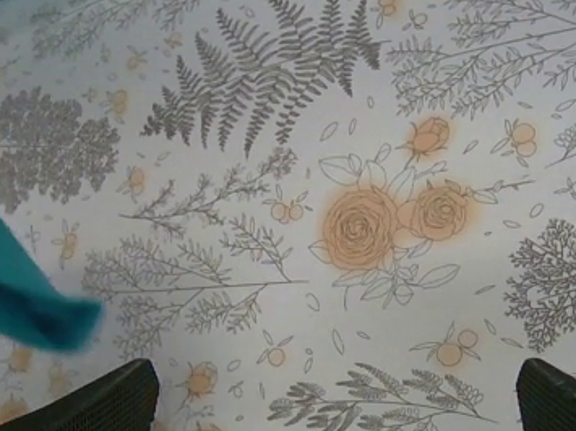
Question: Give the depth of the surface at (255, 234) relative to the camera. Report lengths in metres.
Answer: 0.346 m

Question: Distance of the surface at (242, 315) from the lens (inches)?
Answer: 13.2 in

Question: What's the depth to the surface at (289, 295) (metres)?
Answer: 0.325 m

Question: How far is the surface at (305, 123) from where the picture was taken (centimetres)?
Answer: 35.0 cm

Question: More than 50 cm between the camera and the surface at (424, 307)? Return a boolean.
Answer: False

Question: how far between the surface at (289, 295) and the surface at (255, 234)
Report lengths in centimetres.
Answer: 4.1 cm

